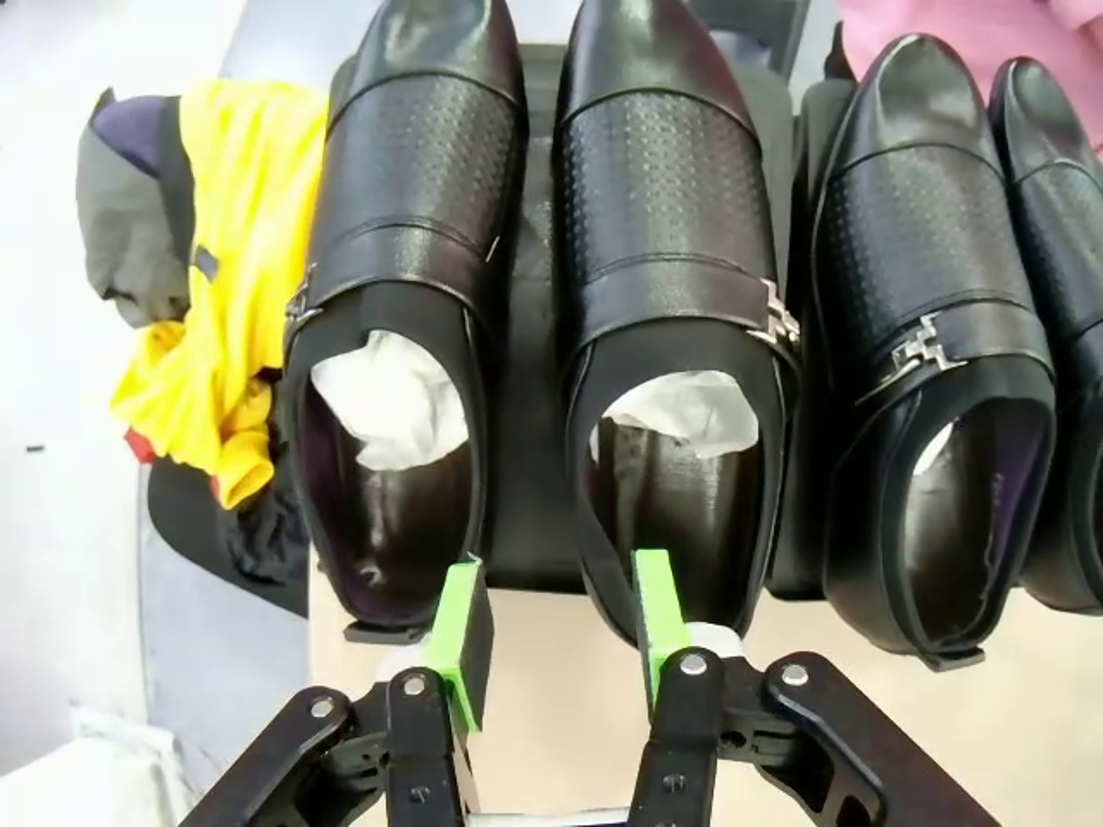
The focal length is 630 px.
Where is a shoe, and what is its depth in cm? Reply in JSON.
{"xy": [419, 190], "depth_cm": 19.4}
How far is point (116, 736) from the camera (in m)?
1.261
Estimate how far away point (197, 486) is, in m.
0.840
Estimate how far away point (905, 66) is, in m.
0.215
